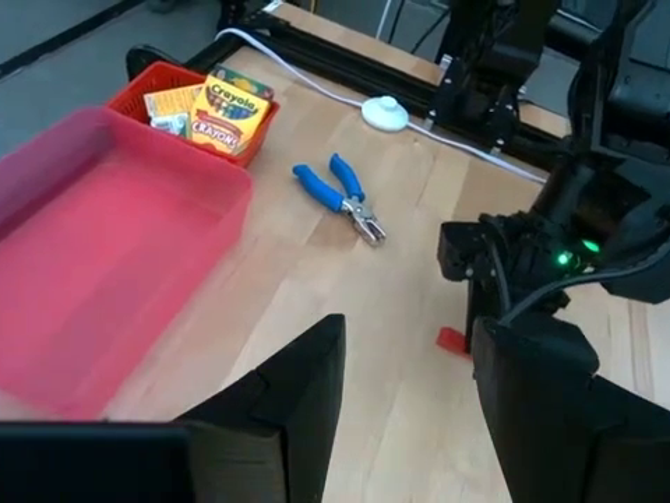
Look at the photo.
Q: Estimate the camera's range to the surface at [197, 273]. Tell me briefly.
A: 42.0 cm from the camera.
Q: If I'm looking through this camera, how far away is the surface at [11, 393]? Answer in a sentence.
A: It's about 35.1 cm away.
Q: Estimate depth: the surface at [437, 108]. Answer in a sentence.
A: The camera is 66.6 cm from the surface at [437, 108].
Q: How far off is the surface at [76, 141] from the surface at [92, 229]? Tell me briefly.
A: roughly 9.0 cm
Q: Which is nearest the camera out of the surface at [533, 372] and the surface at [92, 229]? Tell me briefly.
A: the surface at [533, 372]
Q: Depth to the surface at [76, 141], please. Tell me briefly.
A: Maybe 46.2 cm.
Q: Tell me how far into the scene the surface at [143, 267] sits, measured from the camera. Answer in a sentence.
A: The camera is 43.8 cm from the surface at [143, 267].
